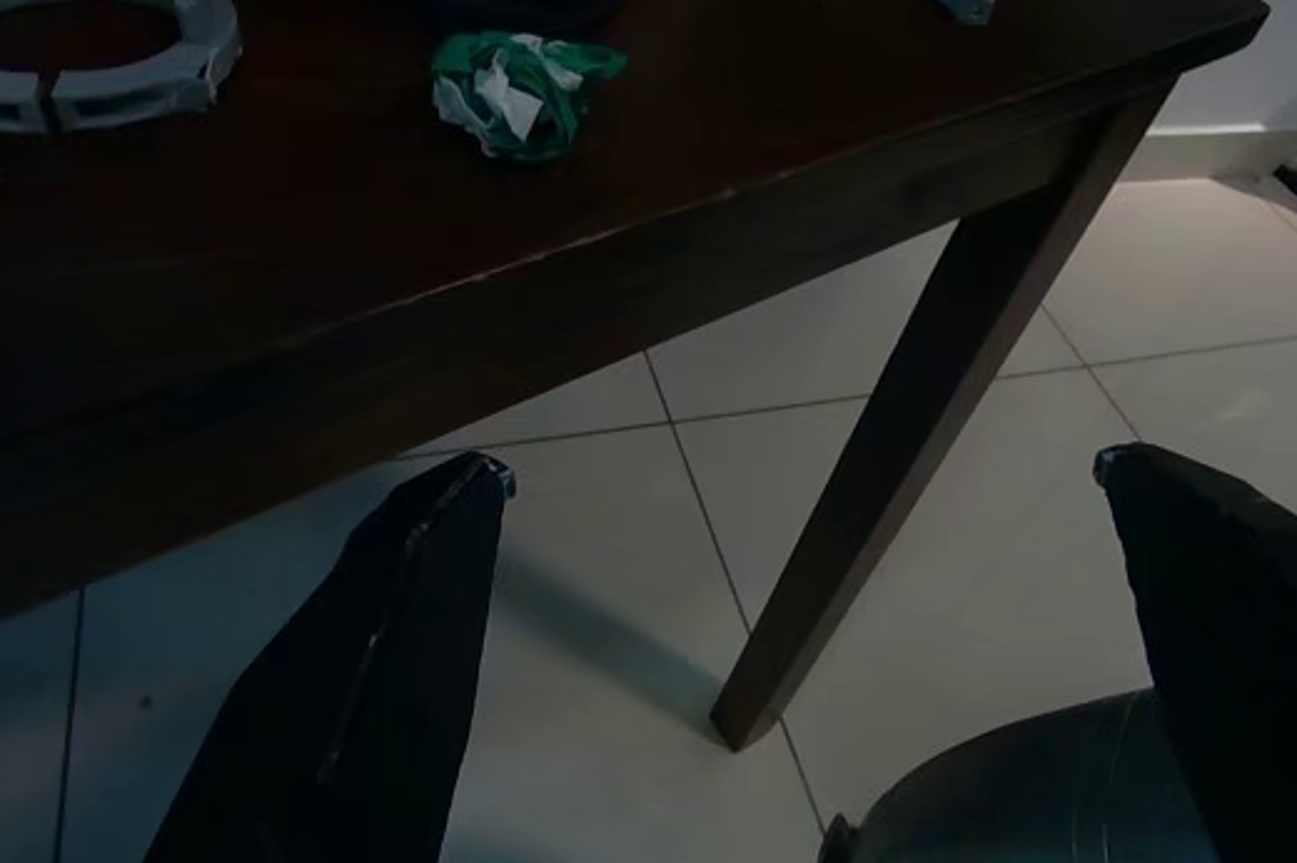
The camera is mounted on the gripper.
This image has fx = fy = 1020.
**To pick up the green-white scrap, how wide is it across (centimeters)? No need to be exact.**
4 centimetres, roughly.

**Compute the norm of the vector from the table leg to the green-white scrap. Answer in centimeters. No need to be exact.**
They're about 40 centimetres apart.

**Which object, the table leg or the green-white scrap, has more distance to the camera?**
The table leg.

